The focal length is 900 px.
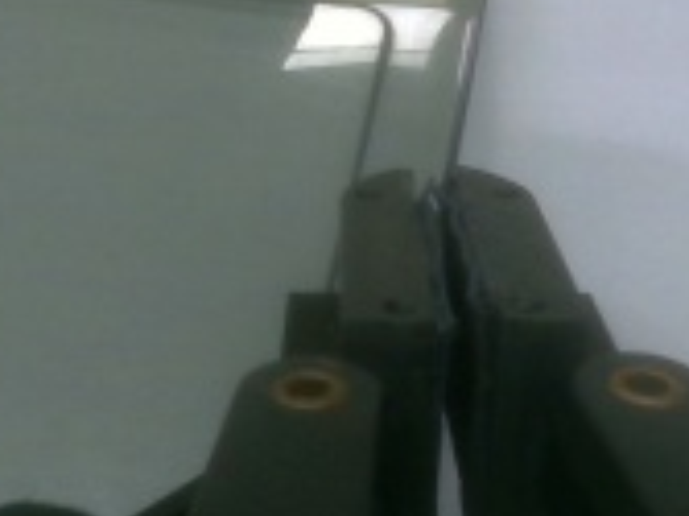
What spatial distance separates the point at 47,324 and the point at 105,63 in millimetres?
50

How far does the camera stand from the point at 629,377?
72 millimetres

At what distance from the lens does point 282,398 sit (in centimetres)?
7.1

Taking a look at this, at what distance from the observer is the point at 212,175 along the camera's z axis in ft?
0.437

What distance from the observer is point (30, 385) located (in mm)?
115

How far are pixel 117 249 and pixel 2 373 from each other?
22 mm

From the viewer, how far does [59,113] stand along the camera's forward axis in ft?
0.471

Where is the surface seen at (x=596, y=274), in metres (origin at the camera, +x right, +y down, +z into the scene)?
(0.036, 0.002, 0.129)

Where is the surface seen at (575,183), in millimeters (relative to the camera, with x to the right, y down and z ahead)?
(35, -11, 134)

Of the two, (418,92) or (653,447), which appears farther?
(418,92)

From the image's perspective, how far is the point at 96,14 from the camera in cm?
15.6

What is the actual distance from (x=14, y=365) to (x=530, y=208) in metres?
0.068

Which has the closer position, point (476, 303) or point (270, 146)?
point (476, 303)

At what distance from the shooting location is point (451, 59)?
0.445 ft

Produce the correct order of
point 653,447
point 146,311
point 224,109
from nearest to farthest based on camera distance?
point 653,447 < point 146,311 < point 224,109

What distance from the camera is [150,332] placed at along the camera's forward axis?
118 mm

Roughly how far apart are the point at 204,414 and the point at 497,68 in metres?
0.069

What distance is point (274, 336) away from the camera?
0.116 m

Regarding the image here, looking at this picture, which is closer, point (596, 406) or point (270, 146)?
point (596, 406)

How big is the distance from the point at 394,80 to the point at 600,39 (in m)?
0.034

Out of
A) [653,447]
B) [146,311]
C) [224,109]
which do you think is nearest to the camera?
[653,447]

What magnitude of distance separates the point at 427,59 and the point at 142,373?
0.064 metres

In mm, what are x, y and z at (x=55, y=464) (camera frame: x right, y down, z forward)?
(-34, 24, 108)
